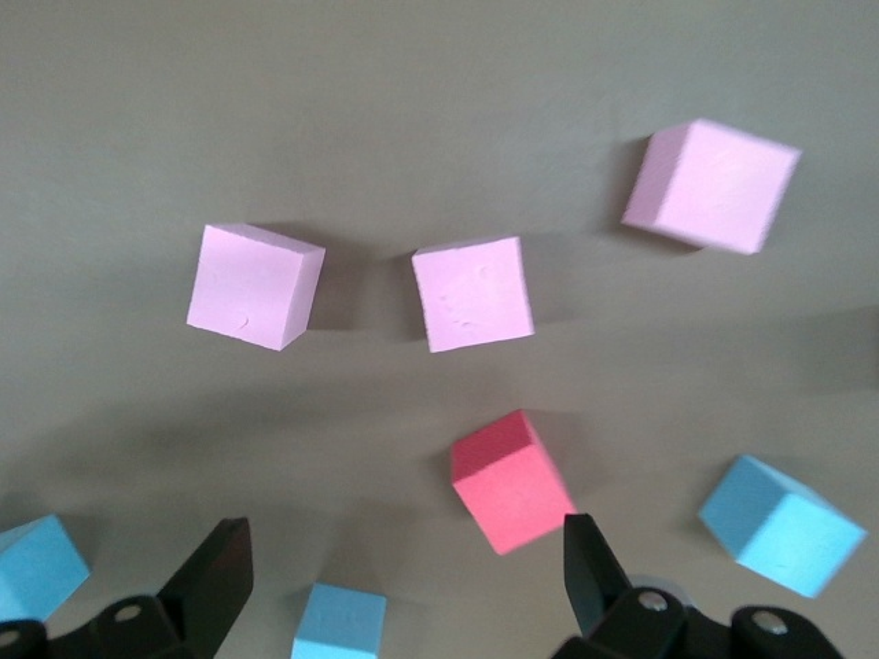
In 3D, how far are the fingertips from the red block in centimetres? 19.1
